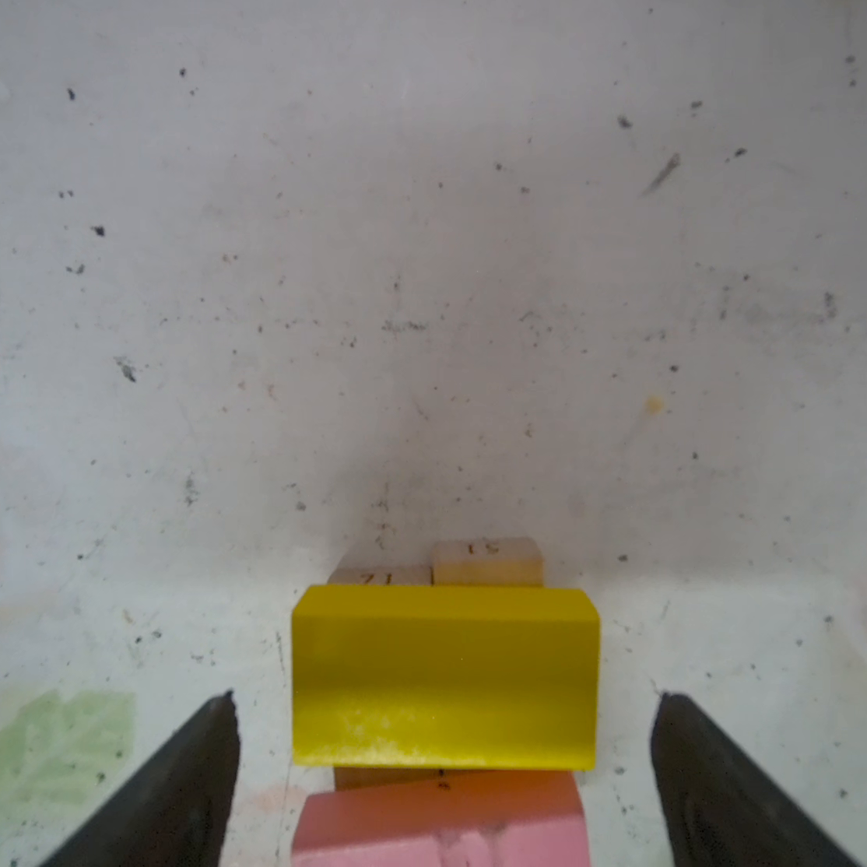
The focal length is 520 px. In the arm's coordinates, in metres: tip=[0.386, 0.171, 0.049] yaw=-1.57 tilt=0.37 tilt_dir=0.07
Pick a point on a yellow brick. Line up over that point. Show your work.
Yellow brick: at (447, 678)
Spot straight below the gripper: (443, 700)
Error right in the image ≈ 0.001 m
Error up in the image ≈ 0.004 m
Image right, in the arm's axes = (cos(yaw), sin(yaw)) = (cos(-1.57), sin(-1.57)) = (0.001, -1.000)
Image up, in the arm's axes = (-sin(yaw), cos(yaw)) = (1.000, 0.001)
Move = error right × image right + error up × image up = 0.001 × (0.001, -1.000) + 0.004 × (1.000, 0.001) = (0.004, -0.001) m
New position = tip + move = (0.386, 0.171) + (0.004, -0.001) = (0.390, 0.170) m
Length of the move = √(0.004² + (-0.001)²) = 0.004 m
Lined up before moving (within 0.02 m)? 0.004 < 0.02, so yes
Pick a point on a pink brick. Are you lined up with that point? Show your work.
Pink brick: at (444, 830)
Spot straight below the gripper: (443, 700)
Error right in the image ≈ 0.000 m
Error up in the image ≈ -0.026 m
Image right, in the arm's axes = (cos(yaw), sin(yaw)) = (cos(-1.57), sin(-1.57)) = (0.001, -1.000)
Image up, in the arm's axes = (-sin(yaw), cos(yaw)) = (1.000, 0.001)
Move = error right × image right + error up × image up = 0.000 × (0.001, -1.000) + (-0.026) × (1.000, 0.001) = (-0.026, 0.000) m
New position = tip + move = (0.386, 0.171) + (-0.026, 0.000) = (0.360, 0.171) m
Length of the move = √((-0.026)² + 0.000²) = 0.026 m
Lined up (within 0.02 m)? 0.026 ≥ 0.02, so no
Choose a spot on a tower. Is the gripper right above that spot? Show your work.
Tower: at (490, 783)
Spot straight below the gripper: (443, 700)
Error right in the image ≈ 0.010 m
Error up in the image ≈ -0.023 m
Image right, in the arm's axes = (cos(yaw), sin(yaw)) = (cos(-1.57), sin(-1.57)) = (0.001, -1.000)
Image up, in the arm's axes = (-sin(yaw), cos(yaw)) = (1.000, 0.001)
Move = error right × image right + error up × image up = 0.010 × (0.001, -1.000) + (-0.023) × (1.000, 0.001) = (-0.023, -0.010) m
New position = tip + move = (0.386, 0.171) + (-0.023, -0.010) = (0.363, 0.161) m
Length of the move = √((-0.023)² + (-0.010)²) = 0.025 m
Lined up (within 0.02 m)? 0.025 ≥ 0.02, so no
